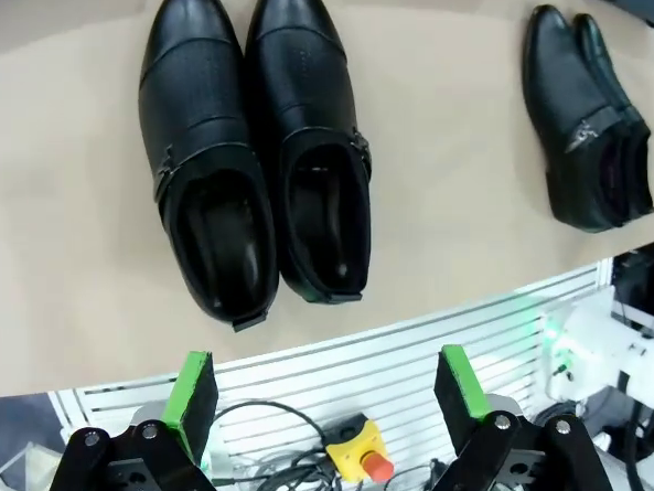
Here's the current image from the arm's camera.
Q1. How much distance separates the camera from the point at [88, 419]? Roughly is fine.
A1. Looks like 18 in.

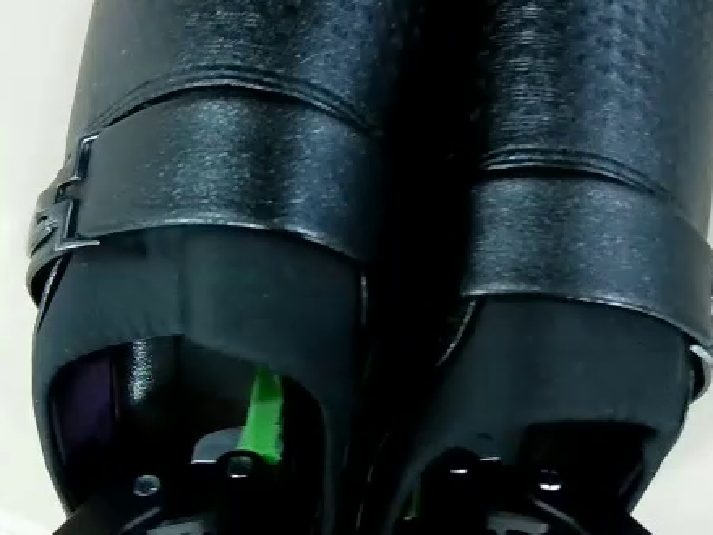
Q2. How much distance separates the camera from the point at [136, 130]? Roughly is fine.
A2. Looks like 4 in.

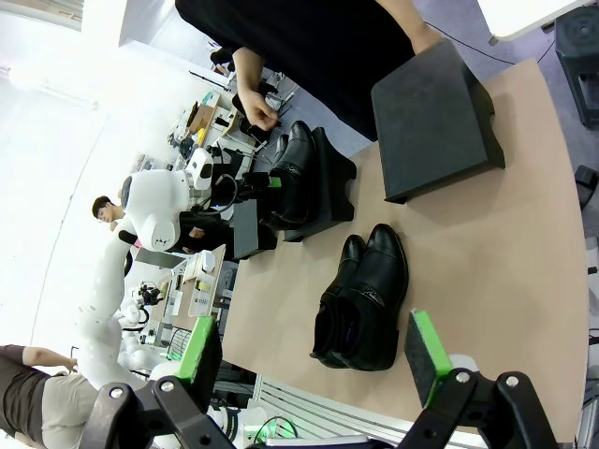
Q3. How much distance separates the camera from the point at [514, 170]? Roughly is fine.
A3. Looks like 17 in.

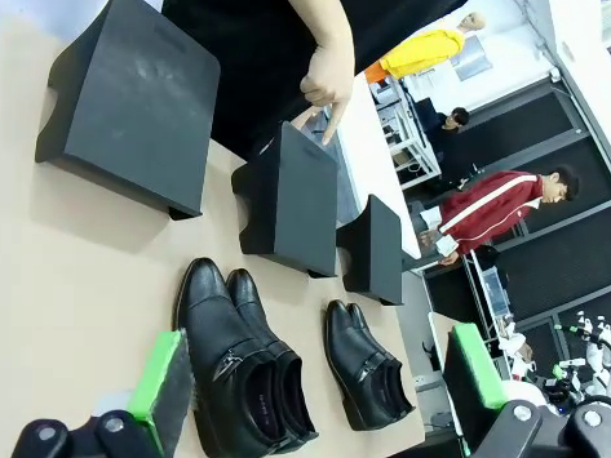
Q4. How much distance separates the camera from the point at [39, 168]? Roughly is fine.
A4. Looks like 18 in.

